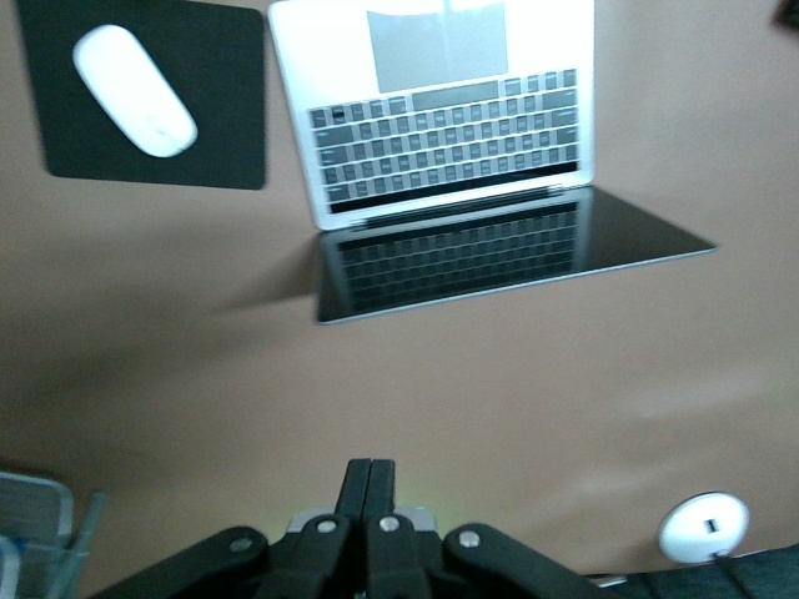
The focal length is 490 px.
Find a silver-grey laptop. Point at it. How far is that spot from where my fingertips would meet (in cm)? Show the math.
Where the fingertips would meet: at (373, 487), depth ≈ 16.4 cm
Silver-grey laptop: at (431, 105), depth ≈ 47.9 cm
Ahead = object depth − fingertip depth = 47.9 − 16.4 = 31.5 cm
Right of the fingertips ≈ 3.8 cm
Down from the fingertips ≈ -26.0 cm
Straight-line distance = √(ahead² + right² + down²) = √(31.5² + 3.8² + (-26.0)²) = 41.0 cm
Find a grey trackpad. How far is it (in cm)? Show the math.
Position in the image: (447, 46)
Edge pixels: (373, 53), (505, 33)
Size in the image = √((505 − 373)² + (53 − 33)²) = 134 px
True size ≈ 12.9 cm
Depth = focal length × true size / size in the image = 490 × 12.9 / 134 = 47.2 cm
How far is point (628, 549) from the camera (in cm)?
77.3
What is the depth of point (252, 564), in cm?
10.5
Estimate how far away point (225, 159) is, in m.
0.48
